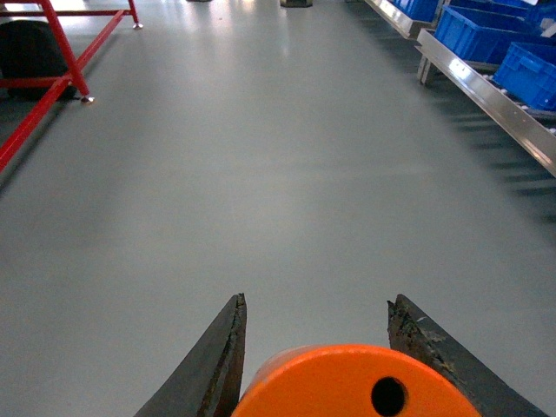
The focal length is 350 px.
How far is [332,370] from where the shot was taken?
61mm

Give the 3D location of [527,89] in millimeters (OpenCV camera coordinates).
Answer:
(1027, -540, 1444)

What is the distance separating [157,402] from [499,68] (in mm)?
1945

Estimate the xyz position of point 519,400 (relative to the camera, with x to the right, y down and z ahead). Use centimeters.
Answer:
(4.4, 3.4, 6.4)

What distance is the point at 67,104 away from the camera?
2.08 m

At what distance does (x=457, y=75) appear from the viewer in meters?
1.71

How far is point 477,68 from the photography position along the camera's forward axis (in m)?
1.70

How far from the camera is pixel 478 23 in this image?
191.3cm

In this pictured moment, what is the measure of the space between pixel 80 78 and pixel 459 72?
2.08 m

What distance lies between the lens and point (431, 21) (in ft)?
7.19

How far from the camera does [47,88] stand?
2087 mm

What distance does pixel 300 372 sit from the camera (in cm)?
6.2

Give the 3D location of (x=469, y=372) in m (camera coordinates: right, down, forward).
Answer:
(0.036, 0.030, 0.066)

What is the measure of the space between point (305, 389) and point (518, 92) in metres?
1.84

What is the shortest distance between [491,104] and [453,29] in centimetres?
53.9

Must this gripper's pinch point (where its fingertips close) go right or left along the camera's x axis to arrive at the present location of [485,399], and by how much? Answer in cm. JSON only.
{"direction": "right", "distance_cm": 2.7}

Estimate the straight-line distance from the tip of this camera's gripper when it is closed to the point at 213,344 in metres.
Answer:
0.04

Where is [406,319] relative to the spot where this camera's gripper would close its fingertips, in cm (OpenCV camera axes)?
(2.0, 0.1, -2.0)

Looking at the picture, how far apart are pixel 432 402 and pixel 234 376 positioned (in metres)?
0.04

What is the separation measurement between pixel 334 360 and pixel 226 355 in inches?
0.91

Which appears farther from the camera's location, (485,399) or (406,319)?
(406,319)

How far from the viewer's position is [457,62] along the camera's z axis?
171.0 cm
